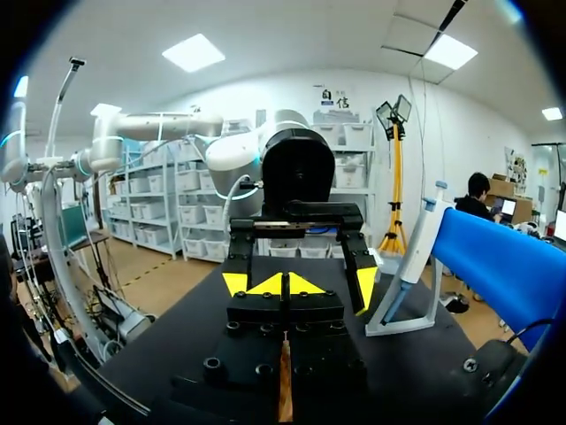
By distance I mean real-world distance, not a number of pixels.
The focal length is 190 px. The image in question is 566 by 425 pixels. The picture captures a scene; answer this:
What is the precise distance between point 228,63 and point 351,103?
170.6 centimetres

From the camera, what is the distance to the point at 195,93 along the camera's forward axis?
7.991 ft

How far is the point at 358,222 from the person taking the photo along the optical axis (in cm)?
17.3

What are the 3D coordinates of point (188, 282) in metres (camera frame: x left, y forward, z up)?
(1.079, 1.735, -0.829)

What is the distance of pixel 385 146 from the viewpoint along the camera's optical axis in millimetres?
2012

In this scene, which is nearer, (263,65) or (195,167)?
(263,65)

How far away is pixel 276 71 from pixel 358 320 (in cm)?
284.5

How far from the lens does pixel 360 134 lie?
64.82 inches

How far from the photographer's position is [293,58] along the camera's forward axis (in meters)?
1.847

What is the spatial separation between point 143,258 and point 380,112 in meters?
3.714

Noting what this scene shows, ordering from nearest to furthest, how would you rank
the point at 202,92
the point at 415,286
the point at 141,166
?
the point at 415,286 → the point at 141,166 → the point at 202,92

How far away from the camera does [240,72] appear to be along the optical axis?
2.097 meters

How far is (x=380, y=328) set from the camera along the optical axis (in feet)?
0.920

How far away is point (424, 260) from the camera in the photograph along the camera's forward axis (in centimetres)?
19.2

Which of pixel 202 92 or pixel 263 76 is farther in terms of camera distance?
pixel 202 92

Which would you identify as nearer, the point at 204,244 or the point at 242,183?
the point at 242,183

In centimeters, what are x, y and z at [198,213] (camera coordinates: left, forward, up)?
(109.2, 213.3, -8.8)

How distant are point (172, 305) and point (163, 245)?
1.458 m

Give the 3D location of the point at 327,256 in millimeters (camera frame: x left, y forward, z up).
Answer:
(-437, 1920, -530)

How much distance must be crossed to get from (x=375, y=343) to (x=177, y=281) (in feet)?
6.906

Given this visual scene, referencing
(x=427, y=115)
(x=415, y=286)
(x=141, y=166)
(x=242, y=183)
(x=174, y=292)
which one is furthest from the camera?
(x=141, y=166)

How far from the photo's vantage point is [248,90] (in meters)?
2.275

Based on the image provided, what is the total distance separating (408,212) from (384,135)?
1.030m
